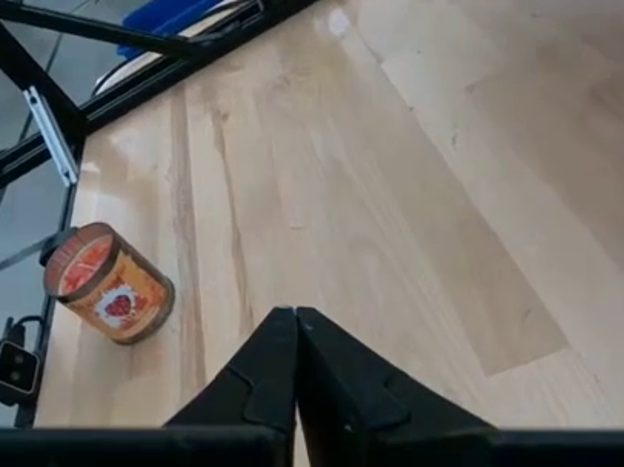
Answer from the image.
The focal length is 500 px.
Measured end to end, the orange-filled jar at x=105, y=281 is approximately 11.4 cm.
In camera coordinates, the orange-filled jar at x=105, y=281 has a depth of 40.1 cm.
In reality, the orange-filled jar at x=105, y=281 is 7.1 cm wide.
